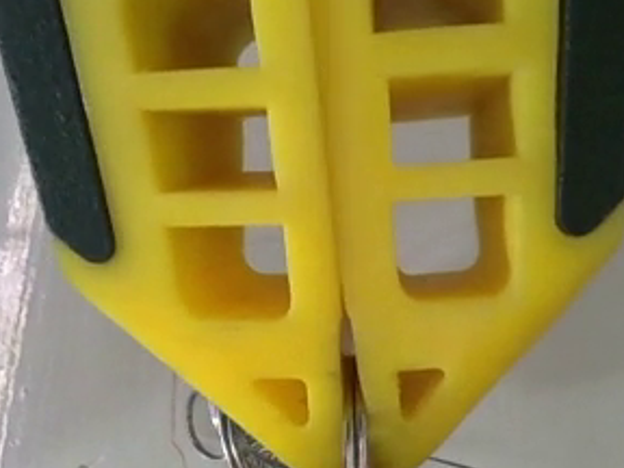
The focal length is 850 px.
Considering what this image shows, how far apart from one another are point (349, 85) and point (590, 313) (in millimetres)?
199

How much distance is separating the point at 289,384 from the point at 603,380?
0.185m

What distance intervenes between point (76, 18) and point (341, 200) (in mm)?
27

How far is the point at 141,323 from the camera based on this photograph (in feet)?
0.265

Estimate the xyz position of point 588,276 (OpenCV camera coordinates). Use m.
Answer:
(0.026, 0.004, 0.078)

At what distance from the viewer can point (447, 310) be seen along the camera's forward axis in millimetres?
79

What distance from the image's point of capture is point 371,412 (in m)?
0.083

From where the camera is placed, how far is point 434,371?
0.273ft

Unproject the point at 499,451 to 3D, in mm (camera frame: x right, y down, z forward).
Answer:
(54, 63, 243)

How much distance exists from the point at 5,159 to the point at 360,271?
0.205m

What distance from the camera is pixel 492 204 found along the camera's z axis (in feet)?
0.257

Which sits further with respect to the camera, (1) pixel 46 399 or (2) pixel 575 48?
(1) pixel 46 399

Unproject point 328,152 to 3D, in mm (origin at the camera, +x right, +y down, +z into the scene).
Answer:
(1, -7, 74)

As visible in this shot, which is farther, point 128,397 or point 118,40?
point 128,397

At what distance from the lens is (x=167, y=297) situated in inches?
3.13

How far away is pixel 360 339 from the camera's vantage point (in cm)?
8.0

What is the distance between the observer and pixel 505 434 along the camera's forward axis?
244 mm

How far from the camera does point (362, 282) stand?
7.8 cm

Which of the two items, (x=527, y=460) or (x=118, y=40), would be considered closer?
(x=118, y=40)

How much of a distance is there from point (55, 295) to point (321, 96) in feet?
0.639

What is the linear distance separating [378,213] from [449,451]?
183 mm
